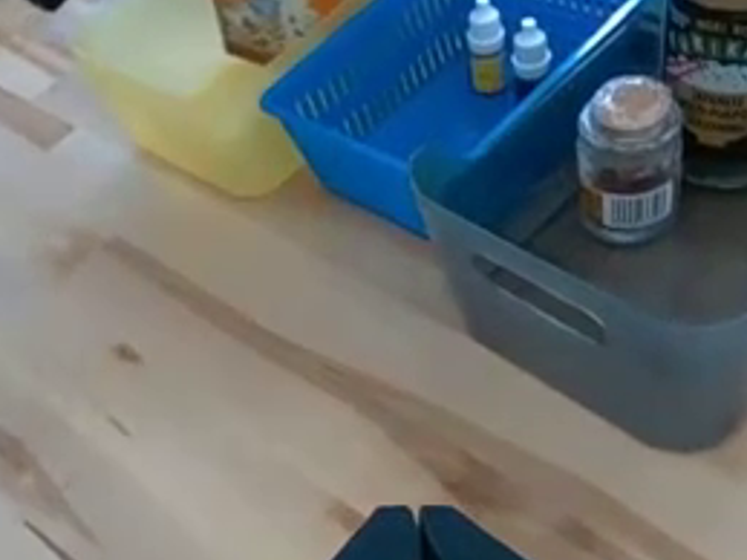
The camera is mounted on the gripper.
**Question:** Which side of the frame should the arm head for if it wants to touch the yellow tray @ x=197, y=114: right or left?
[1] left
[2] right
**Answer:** [1]

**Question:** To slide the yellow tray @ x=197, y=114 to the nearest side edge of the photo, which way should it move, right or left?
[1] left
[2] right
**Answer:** [1]

